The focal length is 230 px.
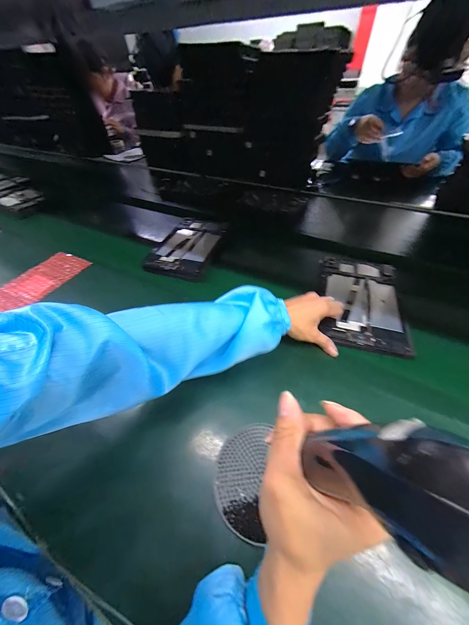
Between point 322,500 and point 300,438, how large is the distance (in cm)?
3.4

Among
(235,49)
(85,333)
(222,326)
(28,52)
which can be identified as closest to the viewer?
(85,333)

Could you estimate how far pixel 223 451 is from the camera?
298mm

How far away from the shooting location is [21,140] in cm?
178.1

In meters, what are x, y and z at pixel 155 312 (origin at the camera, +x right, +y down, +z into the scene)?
(-0.096, 0.000, 0.277)

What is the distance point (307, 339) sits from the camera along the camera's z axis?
367 mm

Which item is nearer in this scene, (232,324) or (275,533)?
(275,533)

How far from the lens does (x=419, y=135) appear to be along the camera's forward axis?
924mm

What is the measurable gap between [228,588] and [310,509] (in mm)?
104

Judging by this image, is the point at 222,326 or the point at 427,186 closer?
the point at 222,326

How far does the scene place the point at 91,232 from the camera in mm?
772

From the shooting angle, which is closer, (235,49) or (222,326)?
(222,326)

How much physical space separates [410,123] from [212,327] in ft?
4.039

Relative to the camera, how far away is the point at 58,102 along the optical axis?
137.9 cm

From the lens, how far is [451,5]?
2.173 ft

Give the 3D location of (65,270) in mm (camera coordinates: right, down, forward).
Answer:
(-419, -104, 568)

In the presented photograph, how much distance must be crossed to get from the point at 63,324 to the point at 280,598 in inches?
10.62

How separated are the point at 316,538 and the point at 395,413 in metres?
0.263

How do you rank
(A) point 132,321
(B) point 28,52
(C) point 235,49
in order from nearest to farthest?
(A) point 132,321 → (C) point 235,49 → (B) point 28,52

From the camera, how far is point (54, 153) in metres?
1.434

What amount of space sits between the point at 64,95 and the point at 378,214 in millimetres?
1802

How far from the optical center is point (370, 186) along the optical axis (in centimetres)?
88.6

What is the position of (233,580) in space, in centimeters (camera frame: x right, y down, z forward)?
(-0.1, 20.6, 17.6)
